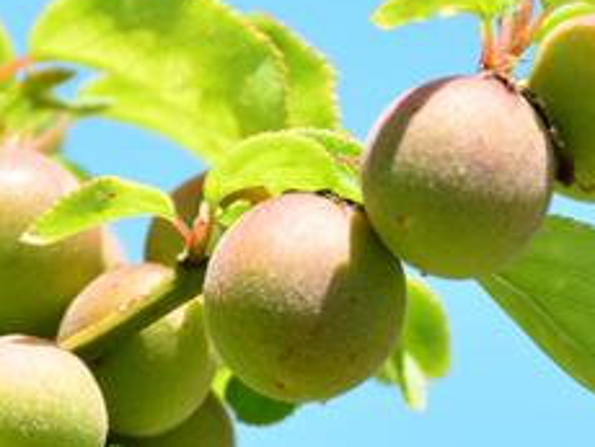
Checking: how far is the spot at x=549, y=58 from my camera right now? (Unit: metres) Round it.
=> 0.25 metres
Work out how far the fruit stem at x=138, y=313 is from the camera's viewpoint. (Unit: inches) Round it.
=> 10 inches
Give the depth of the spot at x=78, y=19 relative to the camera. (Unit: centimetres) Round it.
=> 29 centimetres
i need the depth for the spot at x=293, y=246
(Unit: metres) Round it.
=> 0.24 metres
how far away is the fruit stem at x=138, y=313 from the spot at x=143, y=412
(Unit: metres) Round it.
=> 0.02 metres
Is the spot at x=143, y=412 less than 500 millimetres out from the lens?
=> Yes
